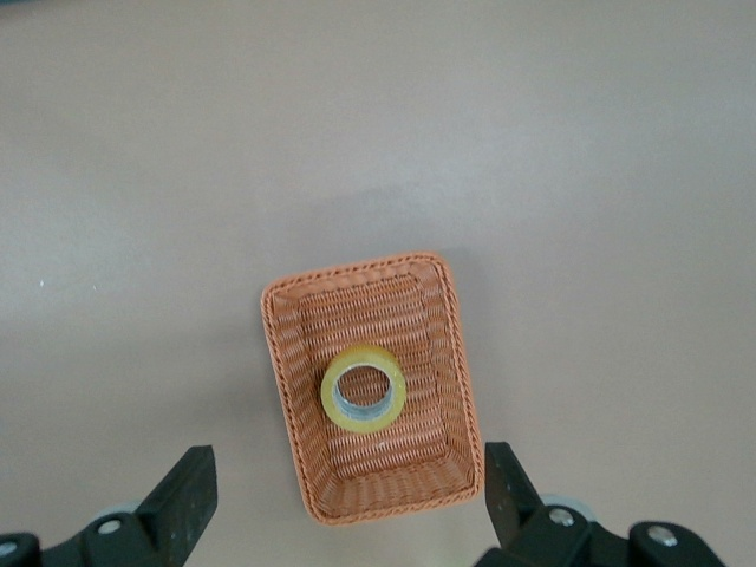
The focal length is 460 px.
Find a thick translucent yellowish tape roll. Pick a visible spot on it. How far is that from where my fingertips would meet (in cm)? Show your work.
Where the fingertips would meet: pixel (350, 451), depth ≈ 16.4 cm
Thick translucent yellowish tape roll: pixel (350, 416), depth ≈ 61.0 cm
Forward = object depth - fingertip depth = 61.0 - 16.4 = 44.6 cm
Right of the fingertips ≈ -3.0 cm
Down from the fingertips ≈ 11.5 cm
Distance = √(forward² + right² + down²) = √(44.6² + (-3.0)² + 11.5²) = 46.2 cm
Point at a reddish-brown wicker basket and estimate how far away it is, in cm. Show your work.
Position in the image: (395, 301)
Opposite edges: (351, 265), (399, 513)
Apparent size = √((399 - 351)² + (513 - 265)²) = 253 px
True size ≈ 33.6 cm
Distance = focal length × true size / apparent size = 460 × 33.6 / 253 = 61.1 cm
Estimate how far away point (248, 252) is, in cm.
62.8
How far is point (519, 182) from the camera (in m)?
0.619
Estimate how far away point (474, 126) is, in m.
0.611
